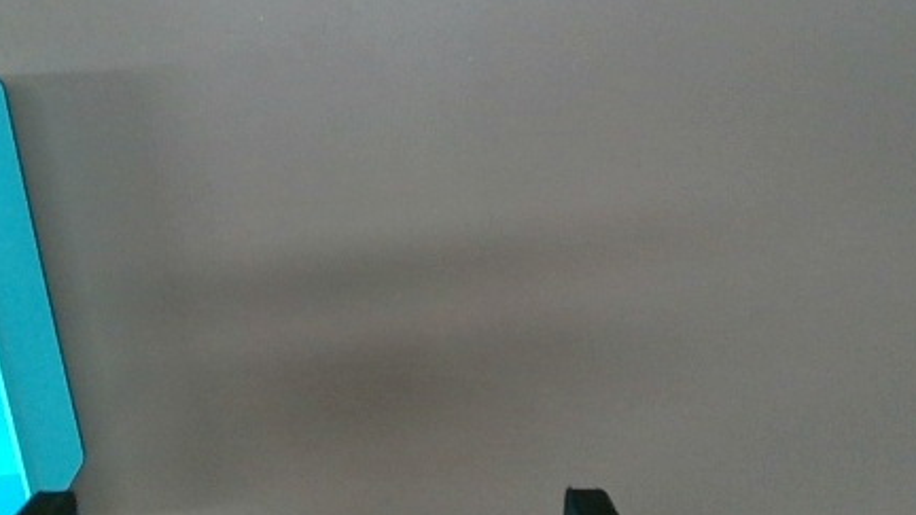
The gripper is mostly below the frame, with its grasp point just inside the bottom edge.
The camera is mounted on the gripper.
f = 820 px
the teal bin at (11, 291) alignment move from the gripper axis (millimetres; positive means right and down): -232, 36
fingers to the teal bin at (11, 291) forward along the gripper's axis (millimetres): 376
